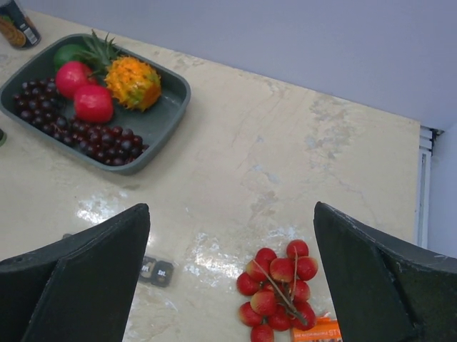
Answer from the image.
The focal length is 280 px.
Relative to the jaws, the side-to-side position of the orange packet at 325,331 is 14 cm to the right.
